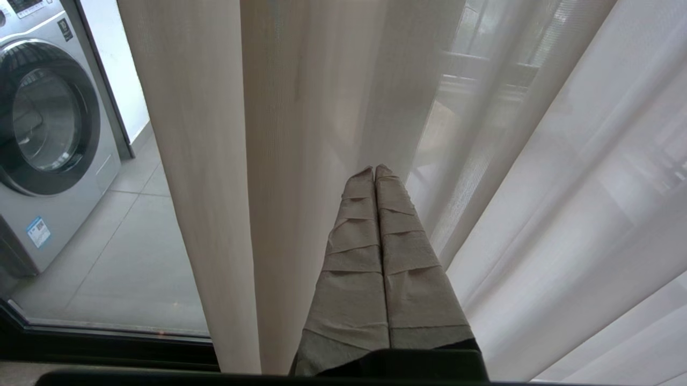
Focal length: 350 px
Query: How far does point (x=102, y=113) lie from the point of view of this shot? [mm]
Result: 1345 mm
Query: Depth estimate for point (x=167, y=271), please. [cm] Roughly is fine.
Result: 126 cm
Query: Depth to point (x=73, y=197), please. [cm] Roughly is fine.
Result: 124 cm
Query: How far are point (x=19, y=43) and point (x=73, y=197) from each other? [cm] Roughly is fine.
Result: 52 cm
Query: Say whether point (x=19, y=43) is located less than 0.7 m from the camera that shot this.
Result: No
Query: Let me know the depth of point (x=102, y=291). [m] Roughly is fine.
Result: 1.17 m
